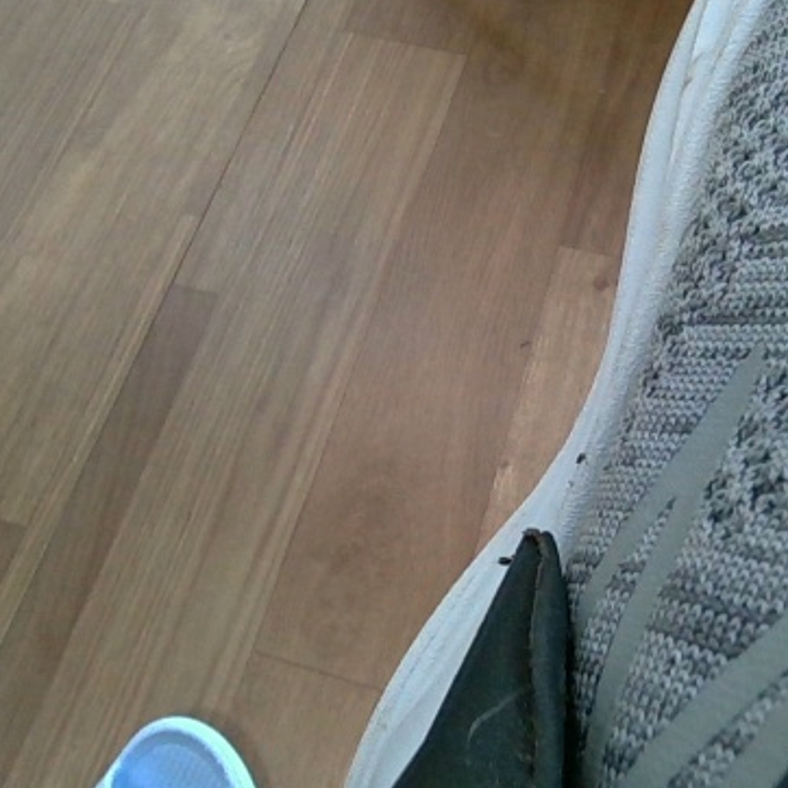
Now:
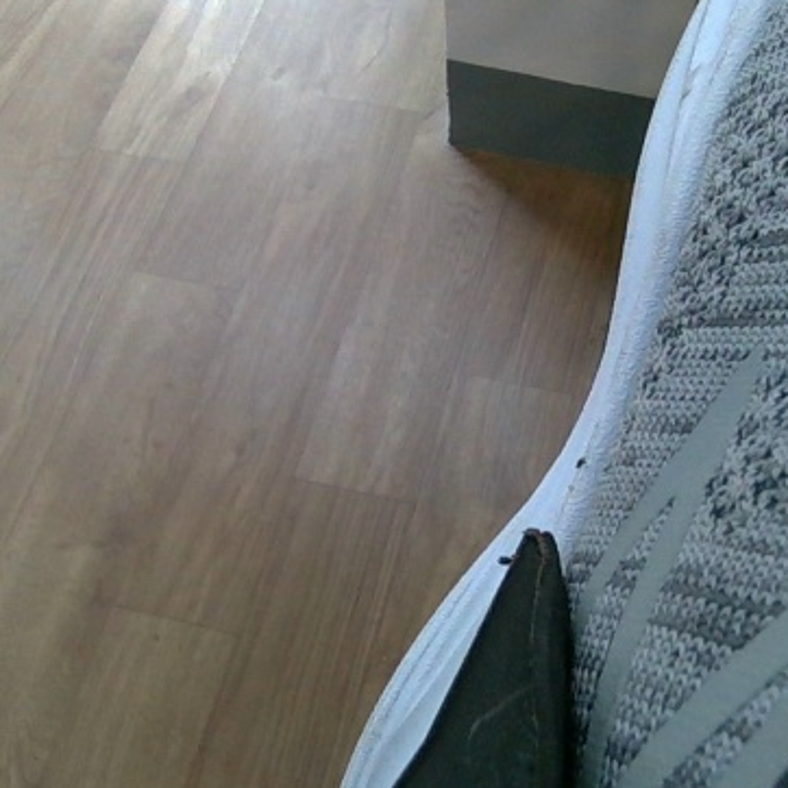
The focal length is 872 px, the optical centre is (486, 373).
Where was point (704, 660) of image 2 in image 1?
on the gripper
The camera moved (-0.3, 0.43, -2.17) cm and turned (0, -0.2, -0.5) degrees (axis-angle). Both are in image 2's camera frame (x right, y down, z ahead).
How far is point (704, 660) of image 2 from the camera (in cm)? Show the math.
Match in image 1: it moves with the camera, so can't triangulate
Estimated depth ≈ 6.9 cm
